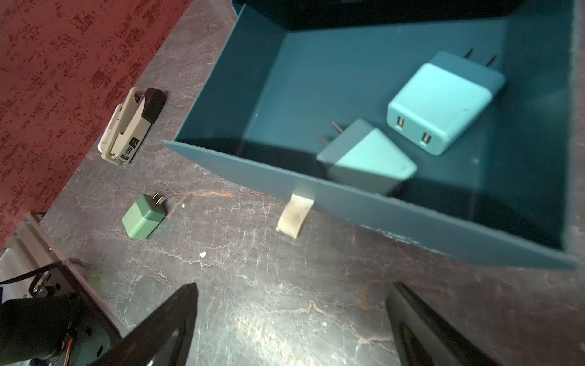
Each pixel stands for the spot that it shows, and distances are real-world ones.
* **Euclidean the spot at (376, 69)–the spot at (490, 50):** 0.070m.
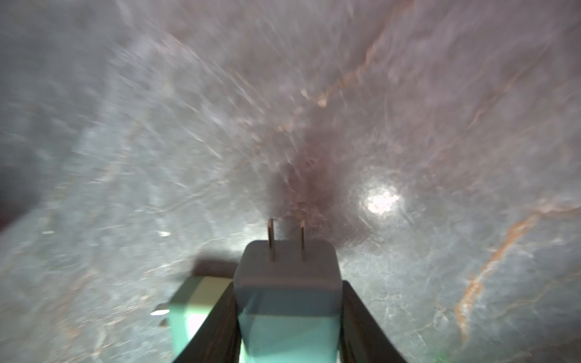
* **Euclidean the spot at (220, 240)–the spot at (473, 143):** 0.149m.
